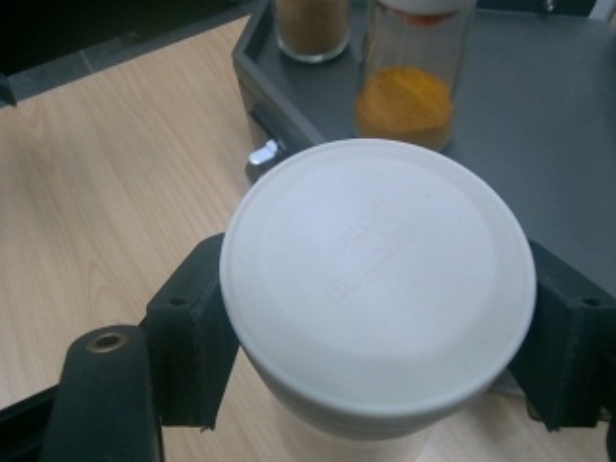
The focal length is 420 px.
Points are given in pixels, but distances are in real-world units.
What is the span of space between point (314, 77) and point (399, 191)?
30.0 cm

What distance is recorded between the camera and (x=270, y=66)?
0.37 metres

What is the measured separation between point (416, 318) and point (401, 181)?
3.1 centimetres

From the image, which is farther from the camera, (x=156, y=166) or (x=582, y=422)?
(x=156, y=166)

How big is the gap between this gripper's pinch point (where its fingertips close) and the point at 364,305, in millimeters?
39

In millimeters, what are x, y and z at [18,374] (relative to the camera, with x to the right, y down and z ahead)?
(-246, 122, 366)

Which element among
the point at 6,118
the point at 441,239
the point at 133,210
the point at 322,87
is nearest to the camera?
the point at 441,239

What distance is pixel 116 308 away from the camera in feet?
1.29

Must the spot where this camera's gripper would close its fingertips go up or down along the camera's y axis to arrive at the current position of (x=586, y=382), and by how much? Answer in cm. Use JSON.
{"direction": "down", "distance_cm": 2.0}

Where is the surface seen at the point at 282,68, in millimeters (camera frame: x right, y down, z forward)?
(-22, -143, 371)

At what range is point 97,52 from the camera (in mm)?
1709

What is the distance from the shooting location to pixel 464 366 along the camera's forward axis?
0.07 meters

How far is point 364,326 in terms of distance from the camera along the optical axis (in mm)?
71

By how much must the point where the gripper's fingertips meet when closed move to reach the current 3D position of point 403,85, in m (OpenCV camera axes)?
(0.048, -0.101, 0.158)

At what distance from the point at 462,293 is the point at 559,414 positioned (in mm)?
29

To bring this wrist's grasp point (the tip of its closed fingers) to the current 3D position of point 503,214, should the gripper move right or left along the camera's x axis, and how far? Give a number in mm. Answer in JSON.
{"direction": "right", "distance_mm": 26}

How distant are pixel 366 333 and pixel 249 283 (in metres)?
0.02

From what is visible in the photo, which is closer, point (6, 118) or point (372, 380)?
point (372, 380)

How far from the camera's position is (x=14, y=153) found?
1.713ft

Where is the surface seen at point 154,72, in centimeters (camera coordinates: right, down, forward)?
(-21.2, -22.1, 59.3)

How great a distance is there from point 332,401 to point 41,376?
1.276ft

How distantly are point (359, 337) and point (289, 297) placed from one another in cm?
1.4

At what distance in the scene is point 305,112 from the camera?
339 millimetres

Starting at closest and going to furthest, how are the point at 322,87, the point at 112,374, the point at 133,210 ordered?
the point at 112,374 < the point at 322,87 < the point at 133,210

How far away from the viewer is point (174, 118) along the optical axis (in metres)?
0.54

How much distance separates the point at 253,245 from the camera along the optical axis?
0.08 meters

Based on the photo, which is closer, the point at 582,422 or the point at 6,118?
the point at 582,422
